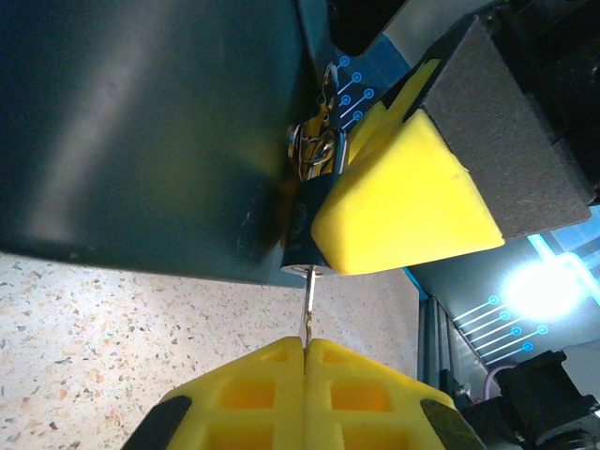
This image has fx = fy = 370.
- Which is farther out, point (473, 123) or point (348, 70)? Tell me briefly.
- Point (348, 70), I'd say.
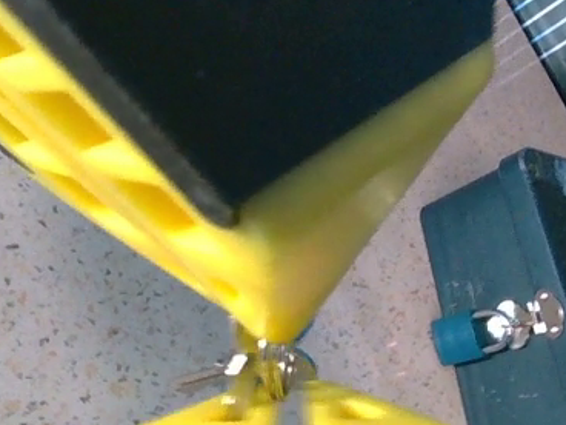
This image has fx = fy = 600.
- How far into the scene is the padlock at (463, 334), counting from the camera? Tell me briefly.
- 12.2 in, roughly.
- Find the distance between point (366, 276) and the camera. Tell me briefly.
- Point (366, 276) sits about 12.4 in away.
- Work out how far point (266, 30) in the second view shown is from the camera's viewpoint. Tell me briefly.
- Approximately 1.6 in.
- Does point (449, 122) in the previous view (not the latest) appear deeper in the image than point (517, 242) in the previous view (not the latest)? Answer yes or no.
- No.
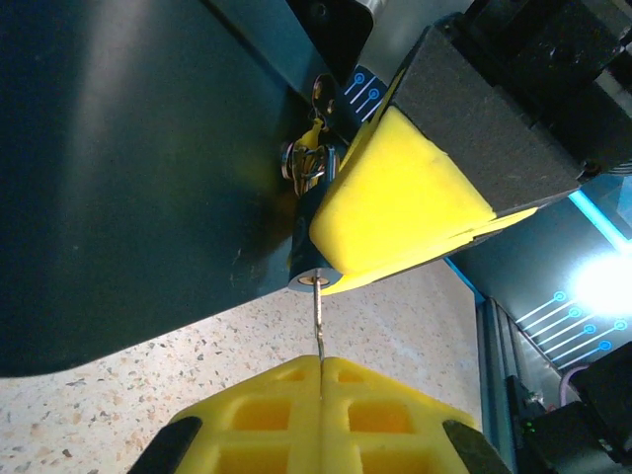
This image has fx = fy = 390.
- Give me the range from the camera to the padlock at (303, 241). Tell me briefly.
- Its depth is about 4.1 in.
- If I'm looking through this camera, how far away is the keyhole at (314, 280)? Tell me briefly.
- About 4.1 in from the camera.
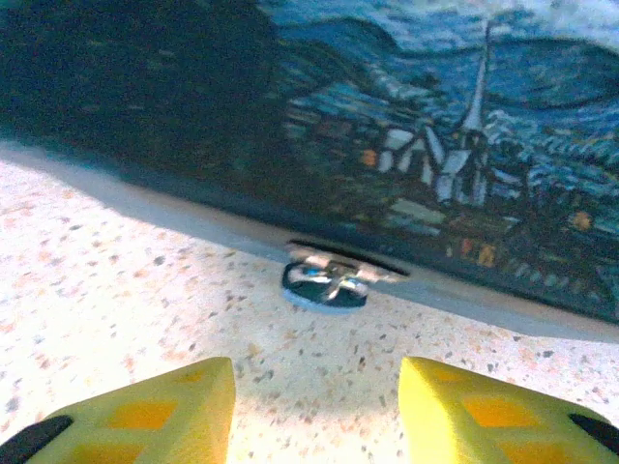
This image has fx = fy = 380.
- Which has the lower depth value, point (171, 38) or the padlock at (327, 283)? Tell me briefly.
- Point (171, 38) is nearer the lens.
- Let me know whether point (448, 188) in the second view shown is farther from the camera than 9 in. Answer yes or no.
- Yes.
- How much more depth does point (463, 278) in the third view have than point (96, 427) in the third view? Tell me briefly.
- Just about 20.4 in.
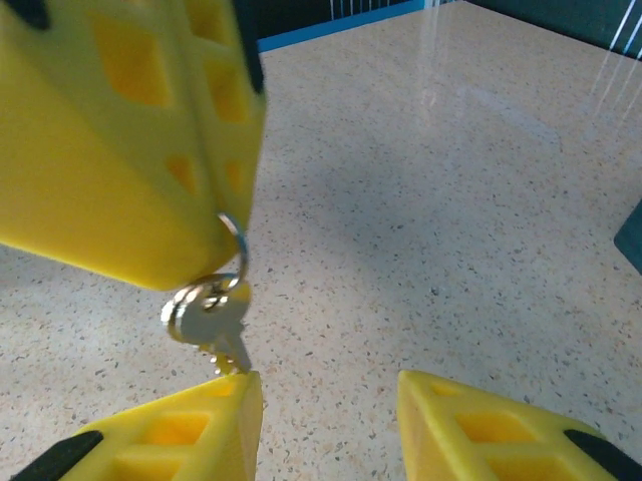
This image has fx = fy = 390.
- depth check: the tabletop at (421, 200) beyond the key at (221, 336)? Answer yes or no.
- Yes.
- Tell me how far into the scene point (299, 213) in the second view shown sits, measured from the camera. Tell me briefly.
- Roughly 1.9 in from the viewpoint.
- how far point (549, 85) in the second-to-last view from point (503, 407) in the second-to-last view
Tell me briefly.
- Around 2.3 in, point to point.
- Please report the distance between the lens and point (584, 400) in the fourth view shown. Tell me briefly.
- Approximately 5.0 in.
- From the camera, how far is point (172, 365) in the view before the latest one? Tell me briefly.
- It's about 4.9 in away.
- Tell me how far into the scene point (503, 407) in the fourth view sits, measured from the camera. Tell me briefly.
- It's roughly 2.8 in from the lens.
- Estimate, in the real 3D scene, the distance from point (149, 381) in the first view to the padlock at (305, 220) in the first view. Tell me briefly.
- Roughly 5.7 in in a straight line.
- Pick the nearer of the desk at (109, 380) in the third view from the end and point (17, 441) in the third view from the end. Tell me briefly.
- Pretty sure it's point (17, 441) in the third view from the end.
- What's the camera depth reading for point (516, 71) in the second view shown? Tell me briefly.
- Looks like 20.9 in.
